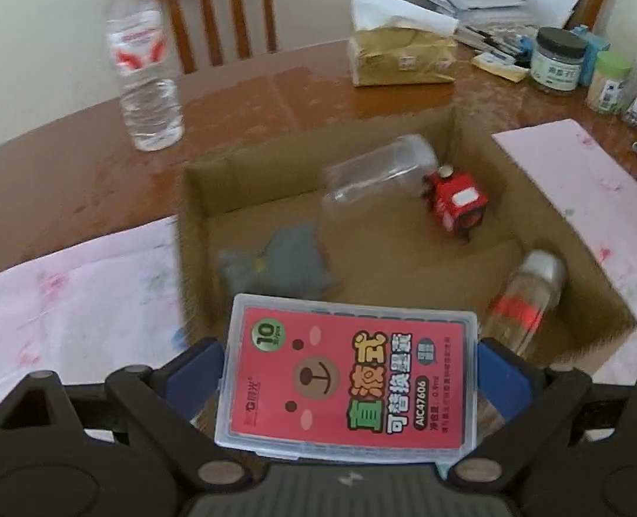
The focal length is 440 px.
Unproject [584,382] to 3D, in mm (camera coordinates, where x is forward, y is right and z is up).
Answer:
(83, 59, -29)

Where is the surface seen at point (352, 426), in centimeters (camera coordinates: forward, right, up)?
(13.2, 1.0, -5.4)

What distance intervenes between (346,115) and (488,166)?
7.96 inches

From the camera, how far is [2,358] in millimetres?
303

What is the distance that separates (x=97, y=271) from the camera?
0.356 m

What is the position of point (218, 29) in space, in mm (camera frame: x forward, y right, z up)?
(1075, -287, 632)

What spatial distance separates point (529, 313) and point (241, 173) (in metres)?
0.243

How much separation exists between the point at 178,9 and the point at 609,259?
1.132m

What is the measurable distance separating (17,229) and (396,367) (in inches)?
18.10

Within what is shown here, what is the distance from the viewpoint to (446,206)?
0.307 m

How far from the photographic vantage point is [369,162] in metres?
0.336

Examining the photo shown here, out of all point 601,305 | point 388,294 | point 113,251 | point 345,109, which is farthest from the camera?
point 345,109

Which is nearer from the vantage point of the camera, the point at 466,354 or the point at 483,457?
the point at 483,457

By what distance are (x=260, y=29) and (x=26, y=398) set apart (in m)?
1.244

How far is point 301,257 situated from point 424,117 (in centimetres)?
17.6

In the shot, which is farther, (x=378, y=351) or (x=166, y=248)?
(x=166, y=248)

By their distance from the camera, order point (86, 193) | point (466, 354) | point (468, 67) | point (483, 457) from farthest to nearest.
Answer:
point (468, 67) > point (86, 193) > point (466, 354) > point (483, 457)

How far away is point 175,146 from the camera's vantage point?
18.59 inches

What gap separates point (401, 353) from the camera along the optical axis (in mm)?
140

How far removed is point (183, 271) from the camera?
266 mm

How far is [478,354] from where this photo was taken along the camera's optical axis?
0.439 feet

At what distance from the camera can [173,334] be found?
12.47 inches

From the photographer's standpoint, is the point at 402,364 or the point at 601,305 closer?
the point at 402,364
